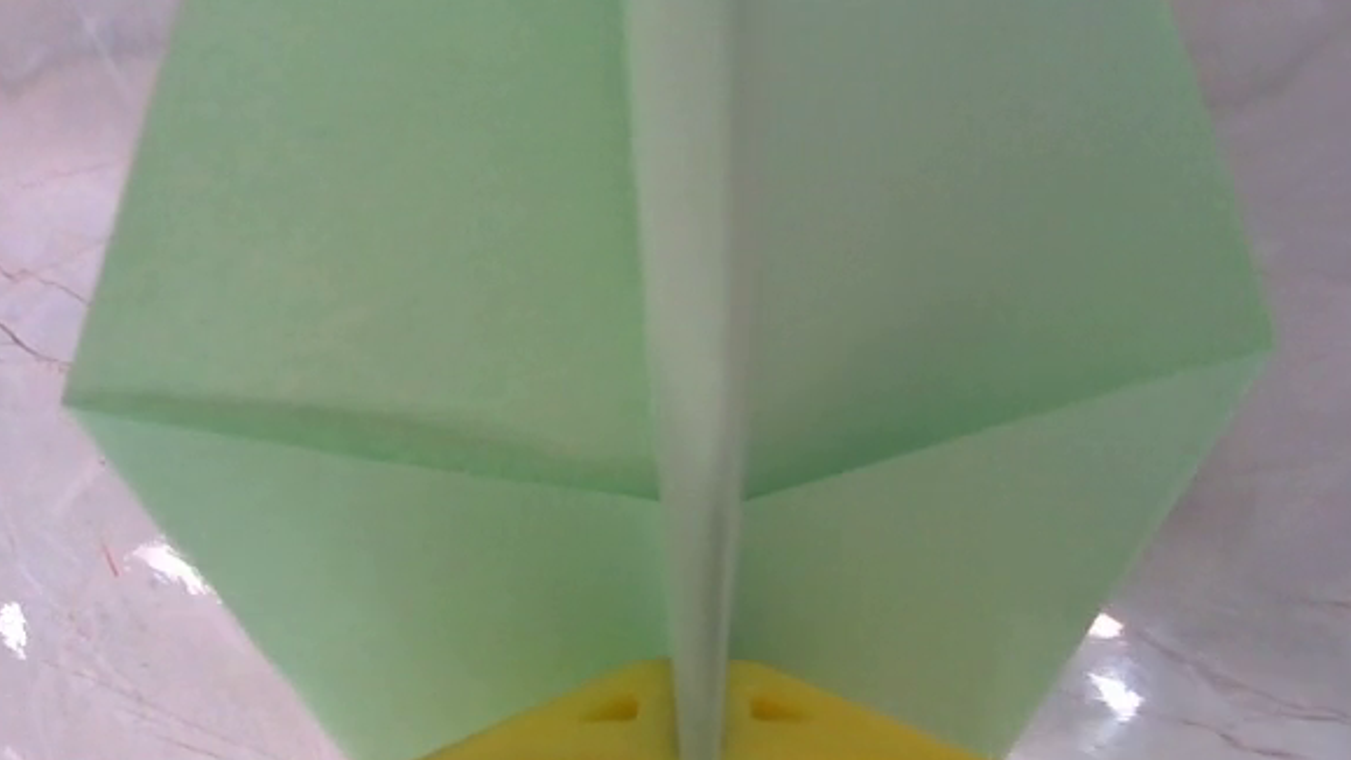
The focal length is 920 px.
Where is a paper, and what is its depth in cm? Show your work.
Position in the image: (659, 192)
Opposite edges: (151, 117), (1207, 445)
Apparent size = √((1207 - 151)² + (445 - 117)²) = 1106 px
Physical size ≈ 9.5 cm
Distance from the camera = focal length · physical size / apparent size = 920 · 9.5 / 1106 = 7.9 cm
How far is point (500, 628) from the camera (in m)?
0.088
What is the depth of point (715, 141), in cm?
7.6
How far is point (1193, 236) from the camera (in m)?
0.077
